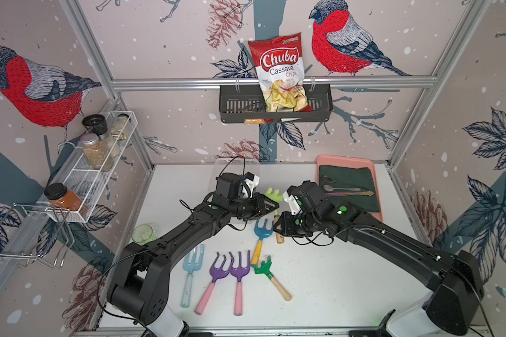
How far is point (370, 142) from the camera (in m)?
1.221
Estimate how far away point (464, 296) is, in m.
0.421
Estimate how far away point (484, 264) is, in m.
0.777
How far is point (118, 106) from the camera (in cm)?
97.3
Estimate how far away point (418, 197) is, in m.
1.085
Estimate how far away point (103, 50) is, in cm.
87.1
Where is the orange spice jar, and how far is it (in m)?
(58, 195), 0.599 m
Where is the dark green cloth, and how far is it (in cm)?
(353, 187), 113.2 cm
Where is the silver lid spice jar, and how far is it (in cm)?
(98, 151), 72.8 cm
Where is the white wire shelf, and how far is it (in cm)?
(72, 198), 63.5 cm
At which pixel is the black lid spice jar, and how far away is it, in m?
(97, 125), 0.736 m
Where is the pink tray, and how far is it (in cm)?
(356, 162), 121.3 cm
